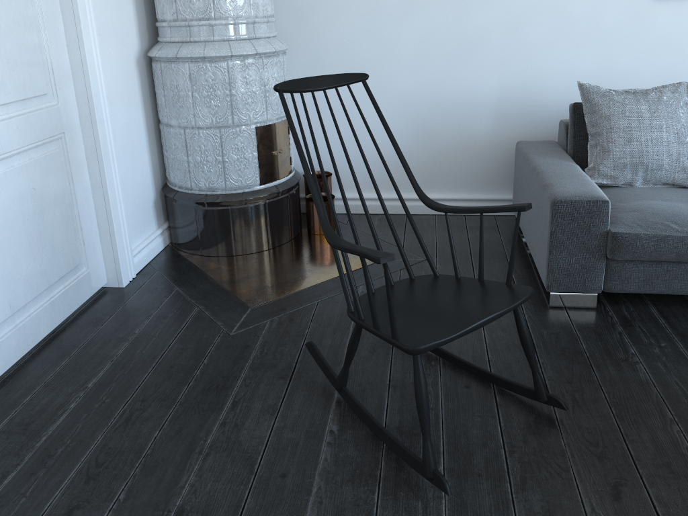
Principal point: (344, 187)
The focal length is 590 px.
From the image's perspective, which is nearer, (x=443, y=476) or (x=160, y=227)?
(x=443, y=476)

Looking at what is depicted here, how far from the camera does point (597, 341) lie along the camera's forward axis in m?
2.21

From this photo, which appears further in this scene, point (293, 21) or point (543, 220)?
point (293, 21)

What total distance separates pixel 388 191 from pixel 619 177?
52.8 inches

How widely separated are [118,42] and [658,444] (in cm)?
265

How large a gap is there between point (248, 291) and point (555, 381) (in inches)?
53.6

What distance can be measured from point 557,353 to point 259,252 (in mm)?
1591

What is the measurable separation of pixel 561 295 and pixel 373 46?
1713 millimetres

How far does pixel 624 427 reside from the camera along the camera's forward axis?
1.76 meters

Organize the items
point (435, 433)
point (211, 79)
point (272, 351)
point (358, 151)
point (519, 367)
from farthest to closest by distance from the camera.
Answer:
point (358, 151) → point (211, 79) → point (272, 351) → point (519, 367) → point (435, 433)

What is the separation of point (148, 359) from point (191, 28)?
60.4 inches

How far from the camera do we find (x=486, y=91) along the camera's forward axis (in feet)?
11.0

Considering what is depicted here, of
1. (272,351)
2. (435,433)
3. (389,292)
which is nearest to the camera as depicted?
(389,292)

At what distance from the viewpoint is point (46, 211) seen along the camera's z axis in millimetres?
2343

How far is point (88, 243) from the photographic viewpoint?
8.65ft

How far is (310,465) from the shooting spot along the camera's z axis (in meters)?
1.67

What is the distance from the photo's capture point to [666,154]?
263cm

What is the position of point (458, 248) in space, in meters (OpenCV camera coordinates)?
(0.60, 0.32, 3.08)

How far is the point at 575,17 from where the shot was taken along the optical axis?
3.17 metres

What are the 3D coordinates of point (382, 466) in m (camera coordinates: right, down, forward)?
(0.11, 0.78, 1.65)

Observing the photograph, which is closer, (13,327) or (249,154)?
(13,327)

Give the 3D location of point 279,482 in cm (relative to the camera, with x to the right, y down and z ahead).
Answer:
(-17, 80, 161)

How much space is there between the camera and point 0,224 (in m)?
2.09
